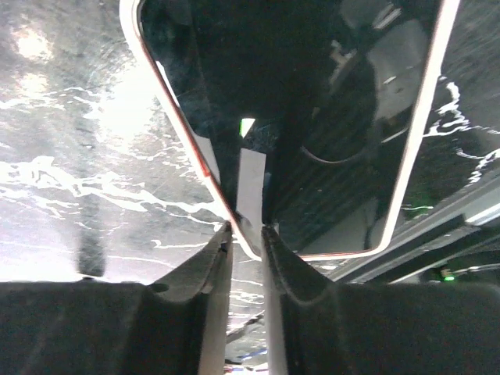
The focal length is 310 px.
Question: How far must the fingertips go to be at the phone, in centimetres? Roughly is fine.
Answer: 7

